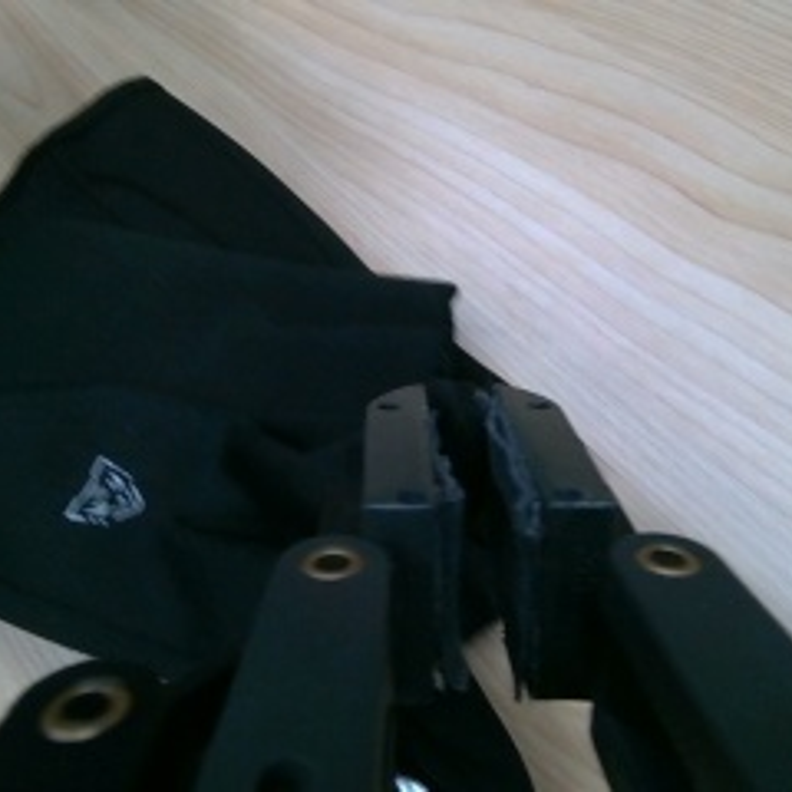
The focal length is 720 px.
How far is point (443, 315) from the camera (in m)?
0.179
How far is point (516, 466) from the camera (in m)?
0.084
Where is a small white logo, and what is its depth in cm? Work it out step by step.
Position in the image: (110, 503)
Edge pixels: (96, 523), (126, 472)
Size in pixels = √((126 - 96)² + (523 - 472)²) = 59 px
Real size ≈ 1.3 cm
Depth = focal length · real size / size in pixels = 720 · 1.3 / 59 = 15.9 cm
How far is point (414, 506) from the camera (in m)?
0.074
